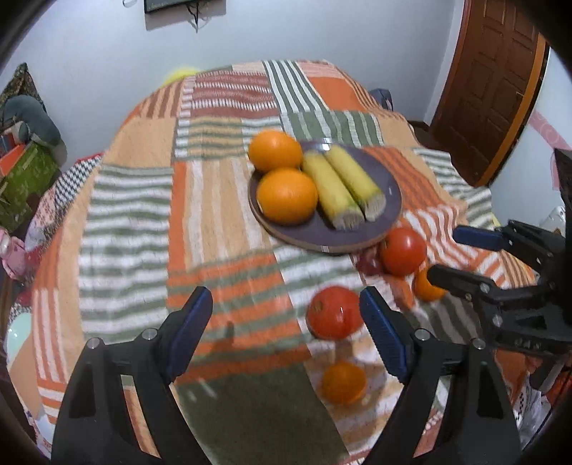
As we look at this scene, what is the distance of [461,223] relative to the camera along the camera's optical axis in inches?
9.89

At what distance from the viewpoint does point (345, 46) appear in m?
0.98

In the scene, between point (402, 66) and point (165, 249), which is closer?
point (165, 249)

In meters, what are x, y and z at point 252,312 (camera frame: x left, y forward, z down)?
(0.030, 0.180, 0.071)

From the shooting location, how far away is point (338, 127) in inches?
15.24

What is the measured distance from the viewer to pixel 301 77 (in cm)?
46.7

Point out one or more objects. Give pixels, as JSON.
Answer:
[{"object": "brown panelled door", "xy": [490, 85]}]

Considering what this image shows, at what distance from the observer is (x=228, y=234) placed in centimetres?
22.9

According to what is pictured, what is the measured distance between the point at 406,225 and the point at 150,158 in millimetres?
369

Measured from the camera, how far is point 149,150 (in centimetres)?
28.3

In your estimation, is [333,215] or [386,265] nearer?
[386,265]

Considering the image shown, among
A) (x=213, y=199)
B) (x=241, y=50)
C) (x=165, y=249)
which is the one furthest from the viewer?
(x=241, y=50)

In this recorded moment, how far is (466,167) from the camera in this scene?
4.696ft

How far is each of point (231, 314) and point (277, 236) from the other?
0.09 metres

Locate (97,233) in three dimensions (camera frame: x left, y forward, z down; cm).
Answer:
(22.3, 18.8, 0.3)

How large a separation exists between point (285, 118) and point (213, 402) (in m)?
0.44

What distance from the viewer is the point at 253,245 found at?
0.723 feet

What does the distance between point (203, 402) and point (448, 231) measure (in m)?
0.34
